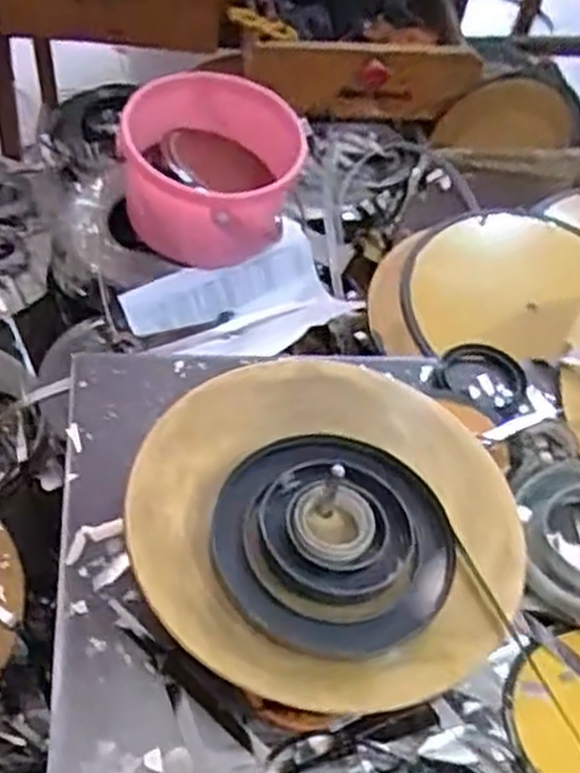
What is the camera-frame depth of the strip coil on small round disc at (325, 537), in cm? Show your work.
Edges: (124, 539), (525, 539)
Physical size across the line of sight ≈ 29.6 cm
Size in pixels = 525 - 124 = 401 px
Focal length ≈ 840 px
Distance from the camera = focal length * physical size / size in pixels = 840 * 29.6 / 401 = 62.0 cm
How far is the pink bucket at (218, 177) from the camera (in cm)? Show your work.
Edges: (210, 71), (210, 269)
Physical size across the line of sight ≈ 24.3 cm
Size in pixels = 269 - 71 = 198 px
Distance from the camera = focal length * physical size / size in pixels = 840 * 24.3 / 198 = 103.1 cm
